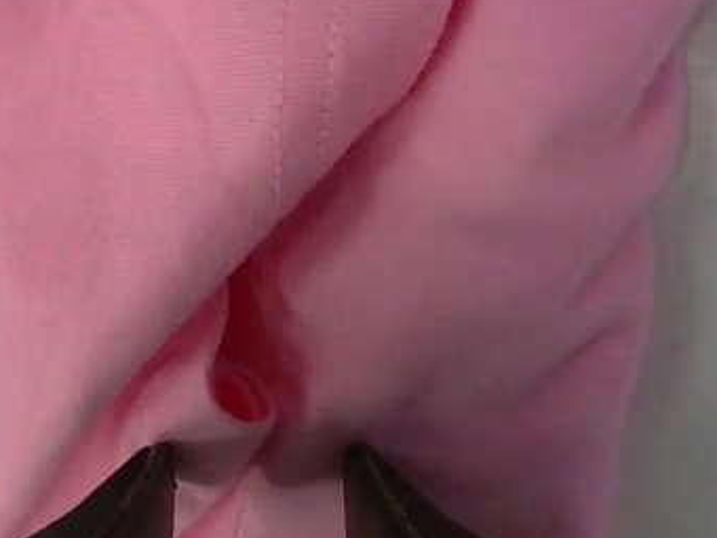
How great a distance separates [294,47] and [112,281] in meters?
0.050

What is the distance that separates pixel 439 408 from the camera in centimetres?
13.3

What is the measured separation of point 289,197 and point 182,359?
3.7cm

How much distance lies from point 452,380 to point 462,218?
2.6 cm

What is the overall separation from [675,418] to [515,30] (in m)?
0.059

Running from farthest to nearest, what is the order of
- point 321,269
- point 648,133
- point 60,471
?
point 60,471 → point 321,269 → point 648,133

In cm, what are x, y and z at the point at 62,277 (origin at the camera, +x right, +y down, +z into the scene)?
(-5.3, 0.1, 14.3)

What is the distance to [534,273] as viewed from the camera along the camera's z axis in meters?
0.119

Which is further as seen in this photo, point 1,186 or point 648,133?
point 1,186

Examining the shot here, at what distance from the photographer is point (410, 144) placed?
0.405 ft

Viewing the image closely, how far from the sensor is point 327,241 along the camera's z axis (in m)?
0.134

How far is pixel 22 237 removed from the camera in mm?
146

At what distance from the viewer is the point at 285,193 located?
0.414 feet

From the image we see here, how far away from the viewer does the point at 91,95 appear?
0.451ft

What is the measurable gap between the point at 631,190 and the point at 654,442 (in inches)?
1.51

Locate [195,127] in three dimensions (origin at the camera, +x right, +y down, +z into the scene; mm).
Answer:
(-25, -21, 128)

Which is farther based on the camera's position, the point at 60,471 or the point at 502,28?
the point at 60,471

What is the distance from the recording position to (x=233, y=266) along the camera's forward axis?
0.438 feet

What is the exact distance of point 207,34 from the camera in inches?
4.91

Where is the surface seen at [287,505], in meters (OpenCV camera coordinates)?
(-0.013, 0.045, 0.153)

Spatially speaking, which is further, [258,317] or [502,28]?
[258,317]

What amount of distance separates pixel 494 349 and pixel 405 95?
0.127ft

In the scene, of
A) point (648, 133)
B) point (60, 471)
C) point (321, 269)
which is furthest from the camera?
point (60, 471)
